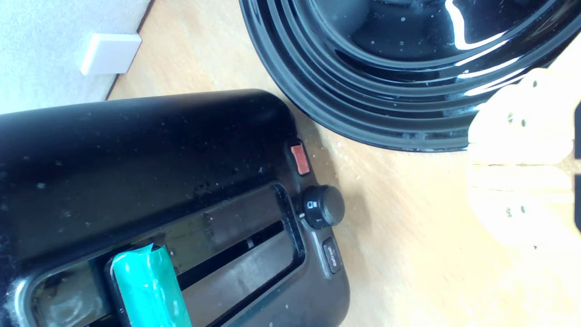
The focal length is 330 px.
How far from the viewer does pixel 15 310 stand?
12.2 centimetres

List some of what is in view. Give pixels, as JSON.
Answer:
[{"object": "black knob", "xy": [323, 207]}, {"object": "toaster", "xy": [136, 150]}, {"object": "red button", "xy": [300, 158]}]
